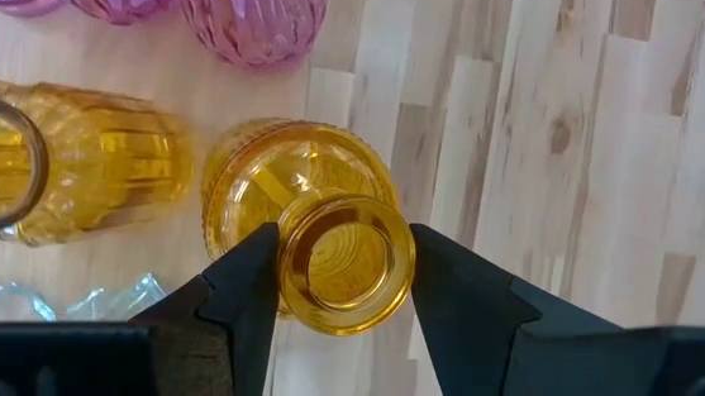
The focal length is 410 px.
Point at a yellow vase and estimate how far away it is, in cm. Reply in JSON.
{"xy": [47, 162], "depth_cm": 12.2}
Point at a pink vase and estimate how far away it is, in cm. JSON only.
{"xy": [255, 4], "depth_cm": 16.7}
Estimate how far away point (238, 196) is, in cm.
12.0
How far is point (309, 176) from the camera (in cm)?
11.8
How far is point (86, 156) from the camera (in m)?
0.131
